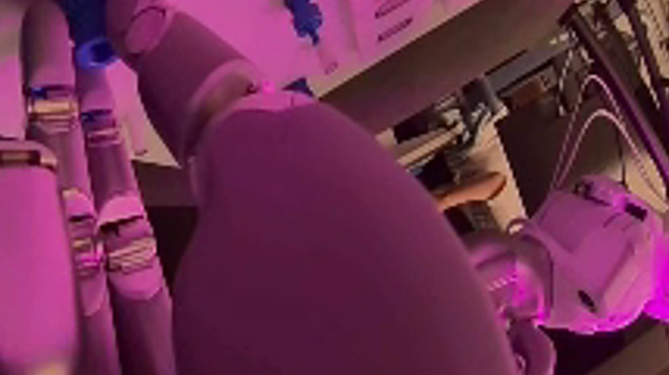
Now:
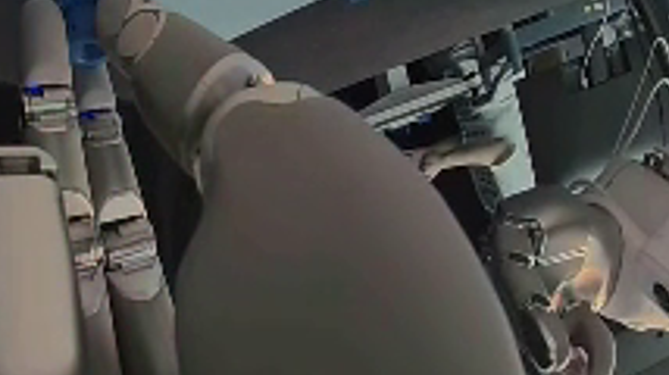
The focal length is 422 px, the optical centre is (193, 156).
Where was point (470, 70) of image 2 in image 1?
[453, 119]
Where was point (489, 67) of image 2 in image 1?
[470, 113]
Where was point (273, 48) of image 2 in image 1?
hidden
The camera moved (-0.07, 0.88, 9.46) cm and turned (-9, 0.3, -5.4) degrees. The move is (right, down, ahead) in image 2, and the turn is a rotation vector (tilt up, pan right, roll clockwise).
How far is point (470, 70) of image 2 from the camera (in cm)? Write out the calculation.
Same point in image 1: (453, 119)
Lens distortion: too large to triangulate
Estimated depth ≈ 146.8 cm
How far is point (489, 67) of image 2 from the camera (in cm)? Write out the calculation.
Same point in image 1: (470, 113)
Lens distortion: too large to triangulate
Estimated depth ≈ 135.5 cm
